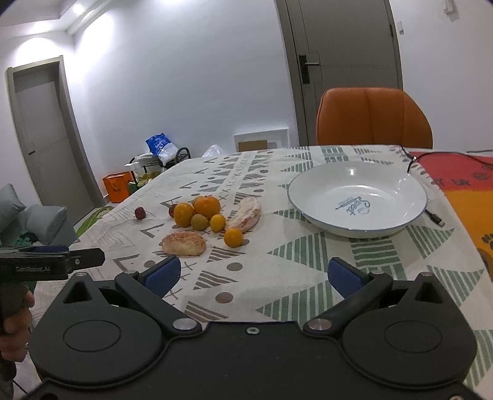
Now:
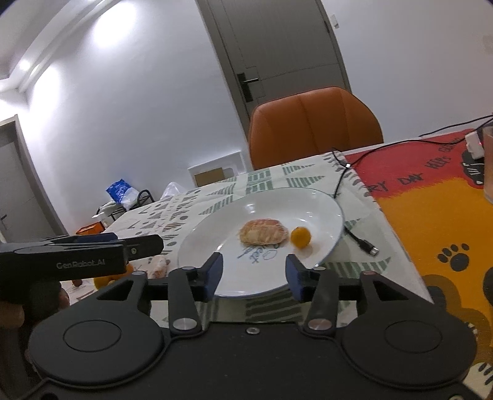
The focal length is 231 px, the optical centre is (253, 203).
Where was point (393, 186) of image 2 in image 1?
[448, 184]
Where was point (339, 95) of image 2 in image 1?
[401, 97]
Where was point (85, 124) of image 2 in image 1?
[134, 74]
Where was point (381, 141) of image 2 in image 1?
[431, 148]
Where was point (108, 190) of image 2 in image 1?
[147, 141]
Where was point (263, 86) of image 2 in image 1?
[322, 73]
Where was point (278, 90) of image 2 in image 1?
[335, 79]
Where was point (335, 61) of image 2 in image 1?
[394, 65]
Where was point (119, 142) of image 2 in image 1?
[167, 98]
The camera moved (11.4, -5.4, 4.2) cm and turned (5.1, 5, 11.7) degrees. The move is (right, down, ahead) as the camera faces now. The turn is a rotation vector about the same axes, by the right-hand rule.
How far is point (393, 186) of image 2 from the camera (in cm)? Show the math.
Same point in image 1: (448, 184)
Lens distortion: too large to triangulate
Depth ~ 33.1 cm
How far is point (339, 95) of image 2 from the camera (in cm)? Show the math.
Same point in image 1: (401, 97)
Lens distortion: too large to triangulate
Depth ~ 73.3 cm
